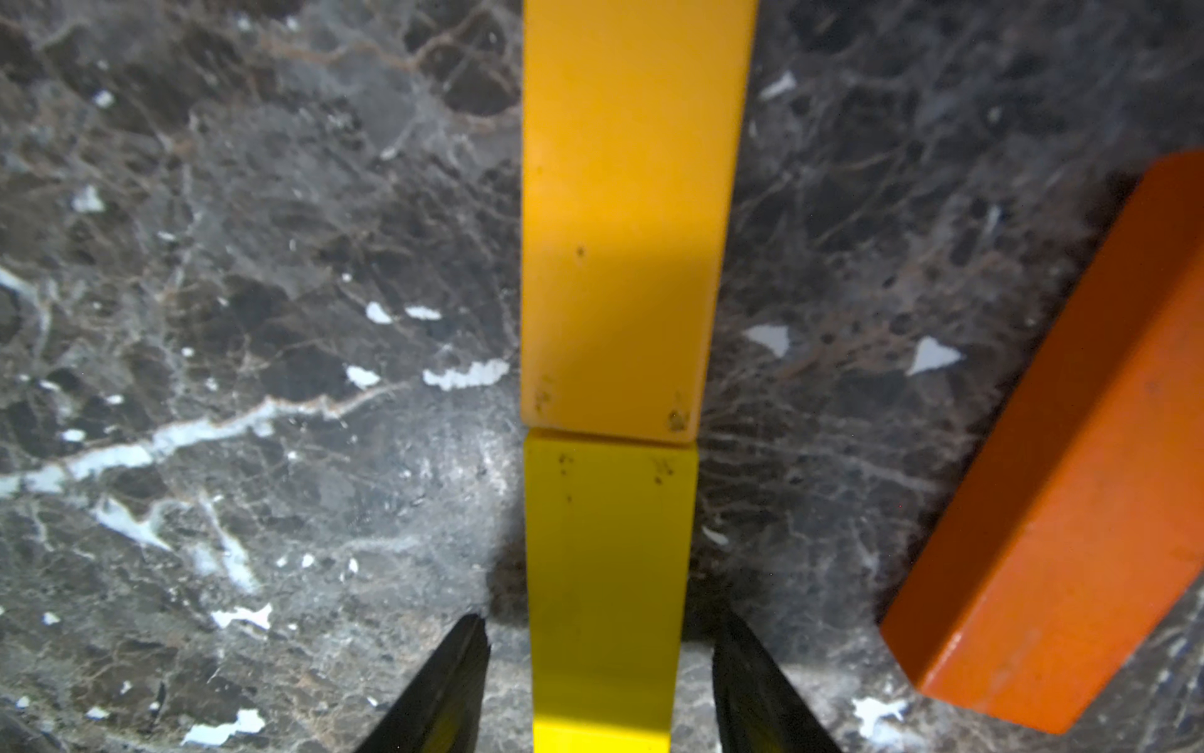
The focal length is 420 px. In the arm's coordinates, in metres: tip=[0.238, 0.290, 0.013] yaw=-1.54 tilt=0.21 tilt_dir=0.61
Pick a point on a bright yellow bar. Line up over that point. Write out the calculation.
Bright yellow bar: pixel (633, 69)
Going straight down, the gripper lands at: (599, 627)
Offset right in the picture ≈ 0.005 m
Offset up in the picture ≈ 0.097 m
Picture right, in the arm's axes = (cos(yaw), sin(yaw)) = (cos(-1.54), sin(-1.54)) = (0.031, -1.000)
Picture up, in the arm's axes = (-sin(yaw), cos(yaw)) = (1.000, 0.031)
Move = offset right × picture right + offset up × picture up = 0.005 × (0.031, -1.000) + 0.097 × (1.000, 0.031) = (0.097, -0.002) m
New position = tip + move = (0.238, 0.290) + (0.097, -0.002) = (0.335, 0.288) m
Distance to move = √(0.097² + (-0.002)²) = 0.097 m
Lined up before the move (within 0.02 m)? 0.097 ≥ 0.02, so no
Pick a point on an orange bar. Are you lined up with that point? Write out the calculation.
Orange bar: pixel (1063, 555)
Going straight down, the gripper lands at: (599, 627)
Offset right in the picture ≈ 0.077 m
Offset up in the picture ≈ 0.033 m
Picture right, in the arm's axes = (cos(yaw), sin(yaw)) = (cos(-1.54), sin(-1.54)) = (0.031, -1.000)
Picture up, in the arm's axes = (-sin(yaw), cos(yaw)) = (1.000, 0.031)
Move = offset right × picture right + offset up × picture up = 0.077 × (0.031, -1.000) + 0.033 × (1.000, 0.031) = (0.035, -0.076) m
New position = tip + move = (0.238, 0.290) + (0.035, -0.076) = (0.273, 0.214) m
Distance to move = √(0.035² + (-0.076)²) = 0.084 m
Lined up (within 0.02 m)? 0.084 ≥ 0.02, so no
